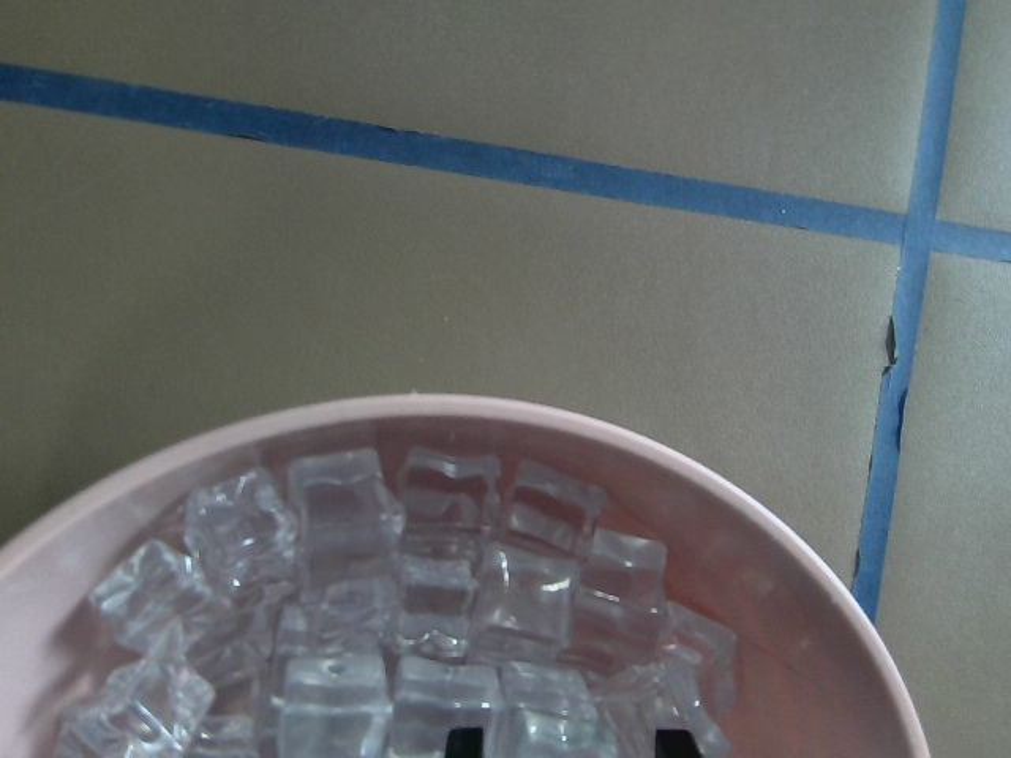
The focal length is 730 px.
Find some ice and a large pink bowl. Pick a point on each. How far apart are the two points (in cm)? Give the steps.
Ice: pixel (439, 698), depth ≈ 16.4 cm
Large pink bowl: pixel (819, 682), depth ≈ 15.8 cm
Gap in the image plane ≈ 8.3 cm
Depth gap = 16.4 - 15.8 = 0.6 cm
Distance = √(gap in the image plane² + depth gap²) = √(8.3² + 0.6²) = 8.3 cm
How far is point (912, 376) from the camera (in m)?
0.238
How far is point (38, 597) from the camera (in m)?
0.135
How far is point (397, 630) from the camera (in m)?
0.170
